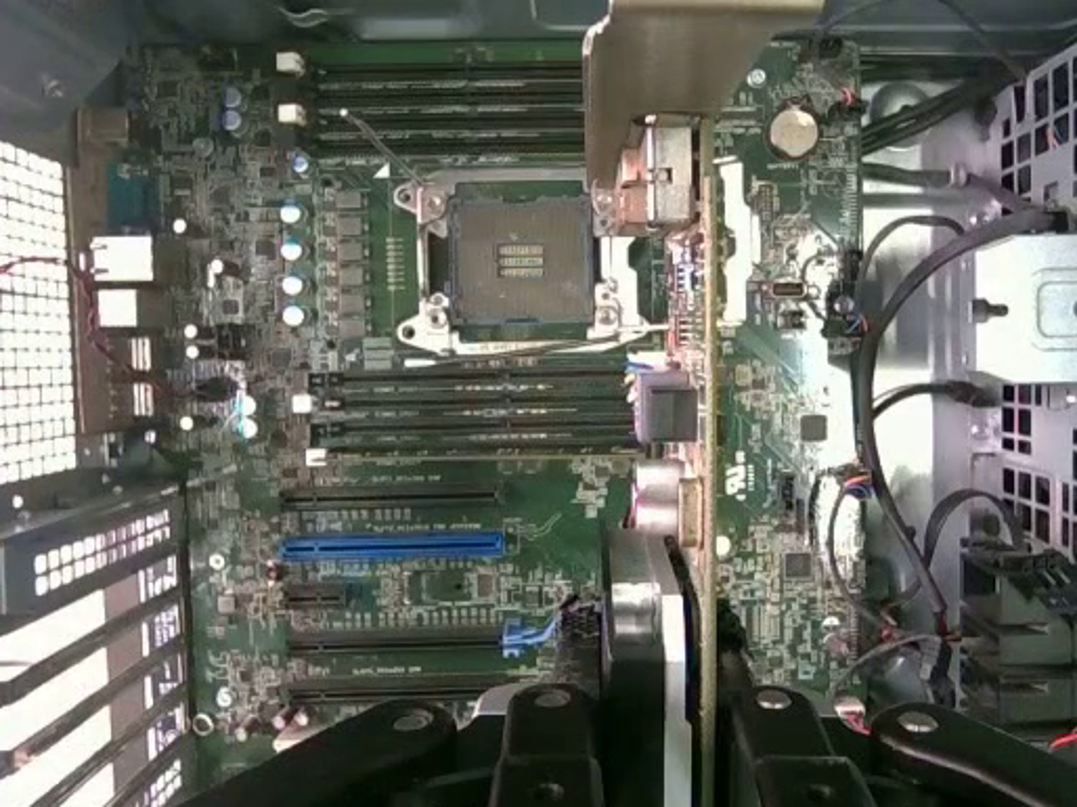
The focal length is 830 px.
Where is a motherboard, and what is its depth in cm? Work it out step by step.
Location: (436, 376)
Endpoints: (171, 414), (848, 403)
Size in pixels = √((848 − 171)² + (414 − 403)²) = 677 px
Actual size ≈ 28.0 cm
Distance = focal length × actual size / size in pixels = 830 × 28.0 / 677 = 34.3 cm
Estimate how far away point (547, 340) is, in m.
0.341
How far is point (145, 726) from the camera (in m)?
0.308
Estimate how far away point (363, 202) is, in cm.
33.5
